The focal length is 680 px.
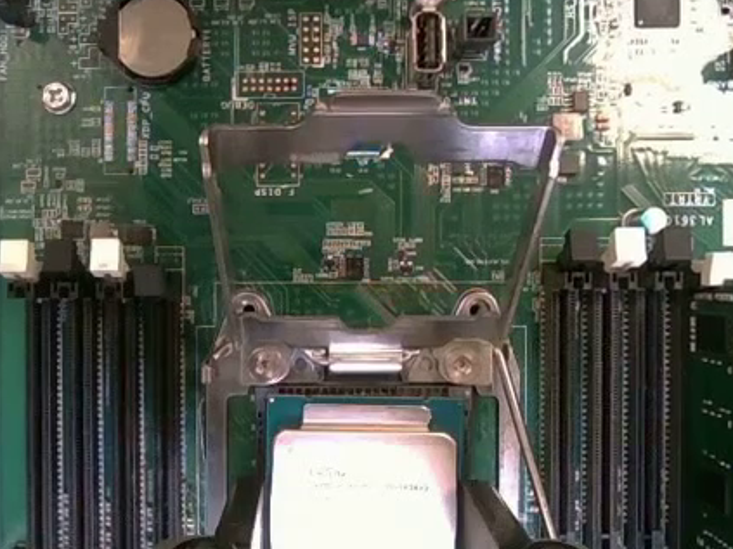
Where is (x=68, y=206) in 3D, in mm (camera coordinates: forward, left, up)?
(164, 74, 17)

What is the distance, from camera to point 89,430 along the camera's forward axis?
160 mm

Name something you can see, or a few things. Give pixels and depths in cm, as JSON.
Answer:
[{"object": "cpu", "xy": [363, 520], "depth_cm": 15.8}, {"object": "socket", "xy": [356, 390], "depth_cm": 16.3}]

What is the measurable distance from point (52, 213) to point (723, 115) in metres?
0.167

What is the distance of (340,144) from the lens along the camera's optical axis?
0.118 meters

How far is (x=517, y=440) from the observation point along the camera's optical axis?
0.550ft

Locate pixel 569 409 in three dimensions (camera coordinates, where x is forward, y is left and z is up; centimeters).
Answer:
(16.8, -4.9, -3.3)

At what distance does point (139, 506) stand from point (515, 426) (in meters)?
0.092

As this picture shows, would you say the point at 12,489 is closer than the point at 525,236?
No

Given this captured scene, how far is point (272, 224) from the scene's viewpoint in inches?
6.58

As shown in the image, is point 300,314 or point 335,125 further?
point 300,314

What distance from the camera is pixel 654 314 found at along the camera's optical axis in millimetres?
169

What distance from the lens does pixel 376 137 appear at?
11.6 centimetres

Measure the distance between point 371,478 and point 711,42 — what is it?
0.135m

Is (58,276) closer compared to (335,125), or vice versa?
(335,125)

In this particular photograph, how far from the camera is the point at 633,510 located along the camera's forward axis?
16.8cm

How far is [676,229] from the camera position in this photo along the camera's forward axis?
154 mm

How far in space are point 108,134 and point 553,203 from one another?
0.365ft
